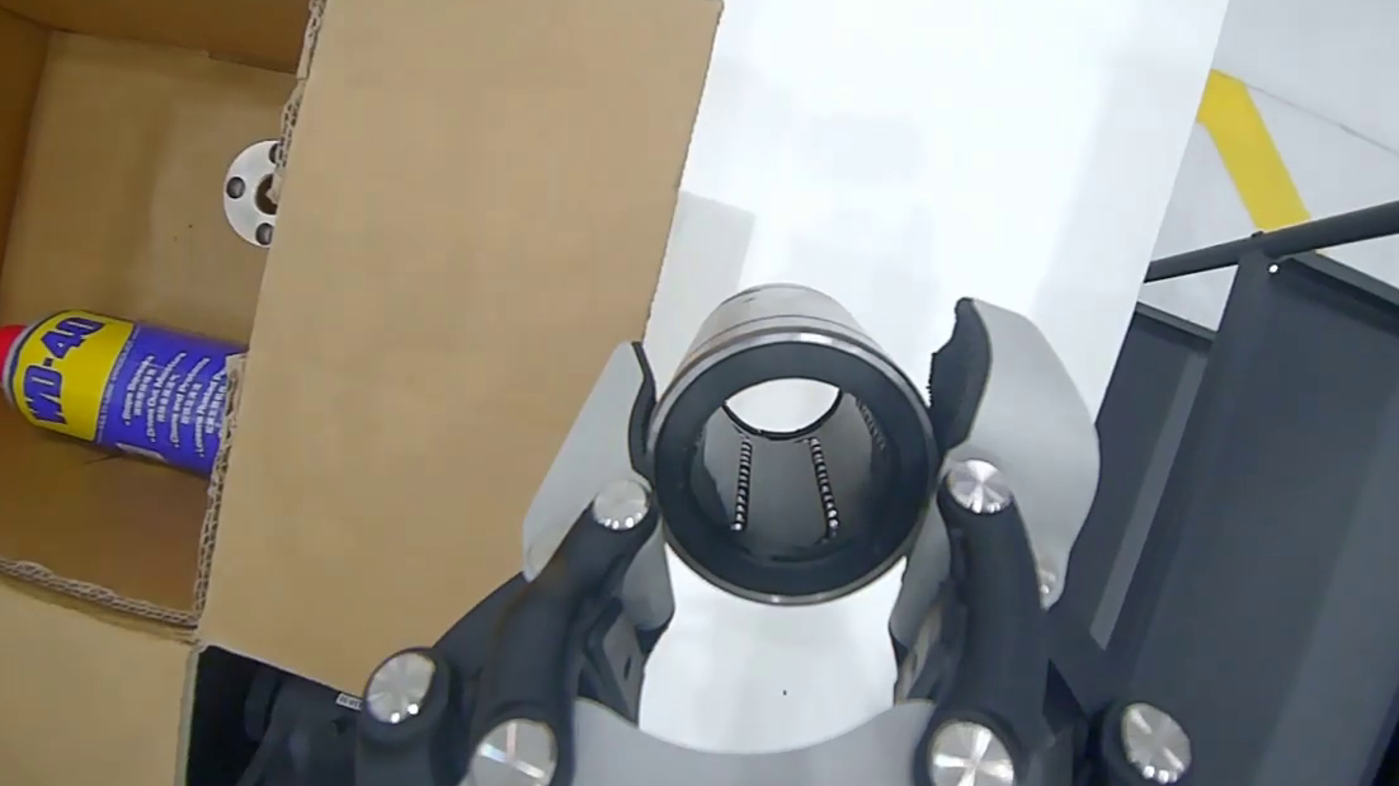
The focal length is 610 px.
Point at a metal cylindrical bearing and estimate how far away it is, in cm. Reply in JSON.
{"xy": [794, 452], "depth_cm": 15.0}
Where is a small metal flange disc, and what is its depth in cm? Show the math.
Pixel: (249, 192)
Edge pixels: (247, 241), (253, 144)
Size in the image = √((253 − 247)² + (241 − 144)²) = 97 px
Actual size ≈ 5.1 cm
Depth = focal length × actual size / size in the image = 610 × 5.1 / 97 = 32.1 cm
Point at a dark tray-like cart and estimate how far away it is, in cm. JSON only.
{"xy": [1327, 518], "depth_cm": 56.5}
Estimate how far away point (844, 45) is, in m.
0.344
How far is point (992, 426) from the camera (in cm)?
8.8
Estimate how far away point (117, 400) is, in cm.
27.1
